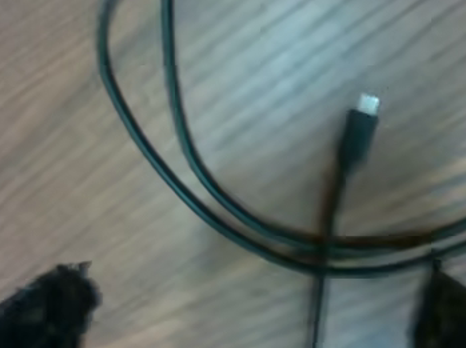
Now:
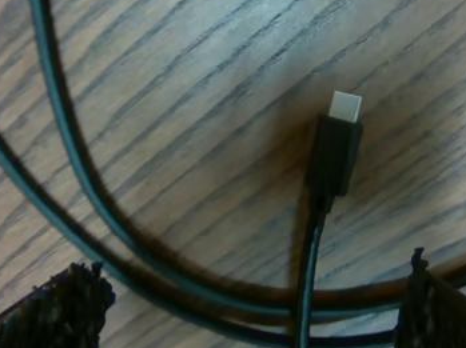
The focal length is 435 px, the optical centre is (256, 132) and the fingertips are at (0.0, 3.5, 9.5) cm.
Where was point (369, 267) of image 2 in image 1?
[376, 223]
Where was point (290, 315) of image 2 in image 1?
[317, 249]
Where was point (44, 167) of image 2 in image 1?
[157, 134]
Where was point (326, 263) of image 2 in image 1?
[346, 217]
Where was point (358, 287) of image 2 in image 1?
[368, 236]
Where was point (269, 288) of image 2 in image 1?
[305, 233]
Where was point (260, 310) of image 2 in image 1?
[297, 245]
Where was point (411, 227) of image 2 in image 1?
[409, 196]
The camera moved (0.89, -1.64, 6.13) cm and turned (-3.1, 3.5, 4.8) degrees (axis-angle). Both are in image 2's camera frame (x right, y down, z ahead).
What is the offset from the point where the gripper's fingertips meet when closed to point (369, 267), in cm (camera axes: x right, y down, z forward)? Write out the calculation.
Match in image 1: (376, 223)
Lens distortion: small
Corrected for the turn = (376, 223) rotated by (3.1, -3.5, -4.8) degrees = (353, 189)
Disparity in y = 189 - 267 = -78 px
Pixels from centre = 189 - 132 = 57 px
Depth = (focal length * move down - pixels from centre * move ahead) / disparity = (435 * (-1.64) - 57 * 6.13) / (-78) = (-713.4 - 349.41) / (-78) = -1062.81 / (-78) = 13.6 cm
Right of the camera = (x - centre x) * depth / focal length = (369 - 256) * 13.6 / 435 = 3.5 cm
Down from the camera = (y - centre y) * depth / focal length = (267 - 132) * 13.6 / 435 = 4.2 cm
From the fingertips = (right, down, depth) - fingertips = (3.5, 4.2, 13.6) - (0.0, 3.5, 9.5) = (3.5, 0.7, 4.1) cm
Would closing now pinch that exact spot? no
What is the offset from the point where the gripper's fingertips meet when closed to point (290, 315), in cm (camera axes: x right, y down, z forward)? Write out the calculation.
Match in image 1: (317, 249)
Lens distortion: small
Corrected for the turn = (317, 249) rotated by (3.1, -3.5, -4.8) degrees = (298, 219)
Disparity in y = 219 - 315 = -96 px
Pixels from centre = 219 - 132 = 87 px
Depth = (focal length * move down - pixels from centre * move ahead) / disparity = (435 * (-1.64) - 87 * 6.13) / (-96) = (-713.4 - 533.31) / (-96) = -1246.71 / (-96) = 13.0 cm
Right of the camera = (x - centre x) * depth / focal length = (290 - 256) * 13.0 / 435 = 1.0 cm
Down from the camera = (y - centre y) * depth / focal length = (315 - 132) * 13.0 / 435 = 5.5 cm
From the fingertips = (right, down, depth) - fingertips = (1.0, 5.5, 13.0) - (0.0, 3.5, 9.5) = (1.0, 2.0, 3.5) cm
Would closing now pinch that exact spot? no
